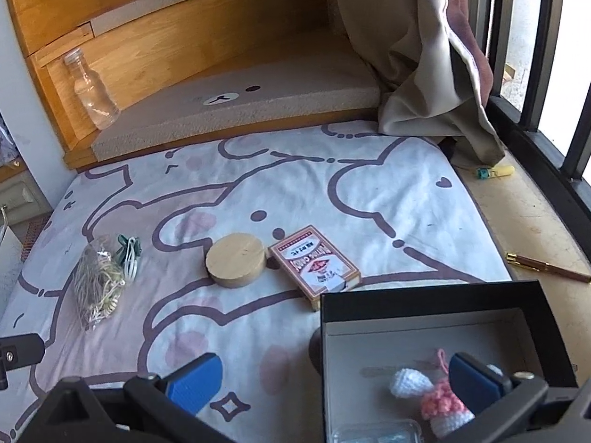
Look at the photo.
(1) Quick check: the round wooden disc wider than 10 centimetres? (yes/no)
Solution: no
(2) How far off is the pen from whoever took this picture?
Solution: 42.7 centimetres
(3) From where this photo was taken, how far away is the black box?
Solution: 31.5 centimetres
